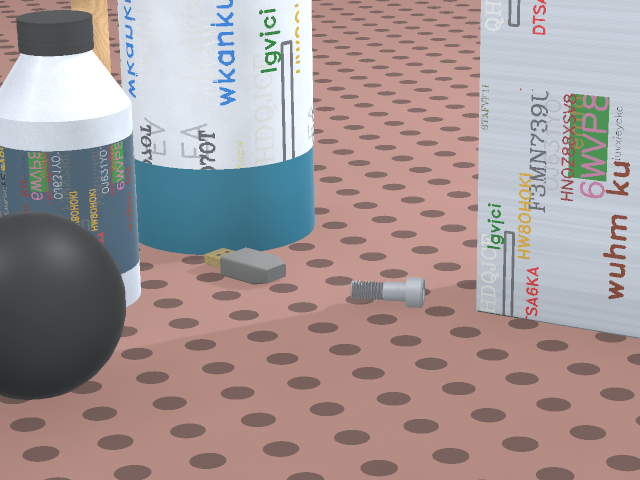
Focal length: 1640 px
What's the depth to the point at [291, 228]? A rough figure will do. Tell me briefly. The point at [291, 228] sits about 752 mm away.
What distance separates the bottle at [70, 137] from the bolt at [392, 291]? A rough figure will do. Tell me briefly. ~143 mm
Please report the distance between the lens and the bolt at [392, 291]. A rough figure will do. Tell me briefly. It's 668 mm away.
What's the distance to the USB stick at [247, 265] from the camera position? A rough figure will do. Tell me briefly. 699 mm from the camera.
how far away is the ball at [55, 305] from the USB stick at [247, 265]
A rough figure will do. Tell me briefly. Looks like 159 mm.
Less than 200 mm between the lens and the ball at [55, 305]? No.
